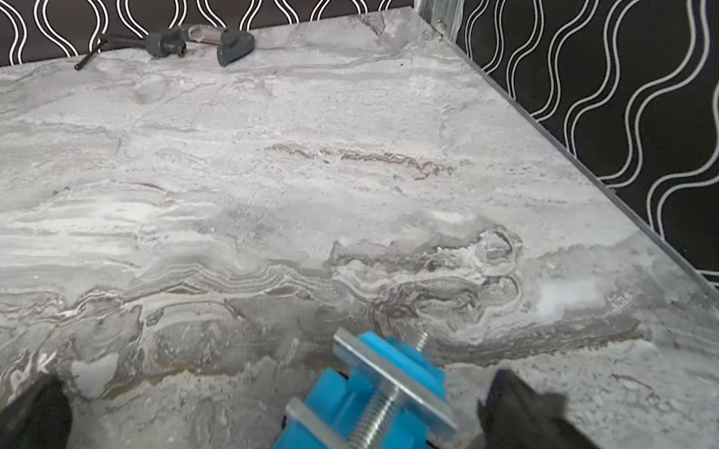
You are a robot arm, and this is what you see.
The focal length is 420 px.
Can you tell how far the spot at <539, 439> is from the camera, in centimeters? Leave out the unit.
9.5

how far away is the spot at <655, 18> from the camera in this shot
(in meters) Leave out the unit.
0.293

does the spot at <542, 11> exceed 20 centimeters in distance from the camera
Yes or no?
yes

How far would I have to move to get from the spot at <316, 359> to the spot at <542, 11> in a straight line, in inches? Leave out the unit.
13.3

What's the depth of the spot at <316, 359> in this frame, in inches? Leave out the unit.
8.0

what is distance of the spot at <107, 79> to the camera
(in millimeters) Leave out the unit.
327

